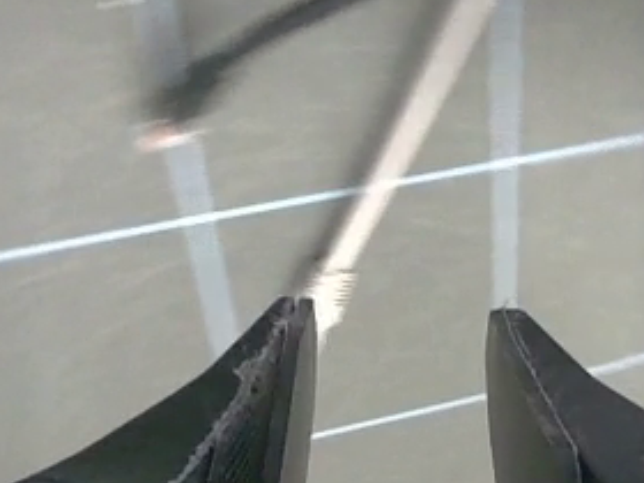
Estimate the extra distance from the camera to the surface at (599, 192) compared with the surface at (560, 353). Give it in centimetres.
20.2 centimeters
is the surface at (477, 21) more distant from the lens than the surface at (511, 210)
No
Estimate how far from the lens the surface at (198, 359) is. Give it in centimetres.
32.9 centimeters
